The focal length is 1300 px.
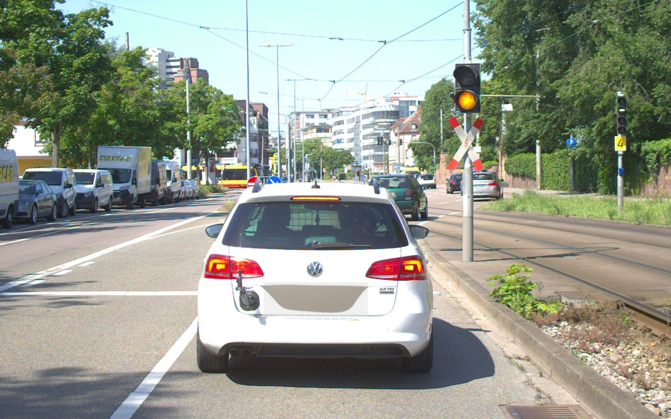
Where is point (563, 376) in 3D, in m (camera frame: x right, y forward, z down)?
(1.73, 9.88, 1.26)

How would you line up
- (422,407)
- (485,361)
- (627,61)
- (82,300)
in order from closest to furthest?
(422,407) < (485,361) < (82,300) < (627,61)

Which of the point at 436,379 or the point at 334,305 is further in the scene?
the point at 436,379

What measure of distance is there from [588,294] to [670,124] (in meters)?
47.5

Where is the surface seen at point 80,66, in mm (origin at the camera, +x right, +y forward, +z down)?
(-12174, 62089, -6809)

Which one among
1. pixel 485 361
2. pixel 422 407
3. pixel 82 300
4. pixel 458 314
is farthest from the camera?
pixel 82 300

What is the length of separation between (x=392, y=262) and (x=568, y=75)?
58.3 metres

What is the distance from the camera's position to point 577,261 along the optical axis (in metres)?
20.1

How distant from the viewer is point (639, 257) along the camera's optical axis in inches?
815

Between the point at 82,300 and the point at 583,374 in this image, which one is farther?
the point at 82,300

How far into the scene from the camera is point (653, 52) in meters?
56.8

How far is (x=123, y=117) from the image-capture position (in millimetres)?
71360

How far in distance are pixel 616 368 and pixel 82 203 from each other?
1648 inches

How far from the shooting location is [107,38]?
60987 millimetres

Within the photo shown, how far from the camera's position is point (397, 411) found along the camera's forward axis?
27.9 ft

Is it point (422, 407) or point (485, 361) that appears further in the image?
point (485, 361)

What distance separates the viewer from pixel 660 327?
1276 cm

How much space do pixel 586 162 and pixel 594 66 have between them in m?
13.7

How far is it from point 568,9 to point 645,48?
30.1ft

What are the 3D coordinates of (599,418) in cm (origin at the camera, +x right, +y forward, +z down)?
(173, 851, 135)

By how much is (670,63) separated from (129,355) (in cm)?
4893

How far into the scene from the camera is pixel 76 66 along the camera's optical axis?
61.4 m

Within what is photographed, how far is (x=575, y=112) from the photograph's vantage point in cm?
6565
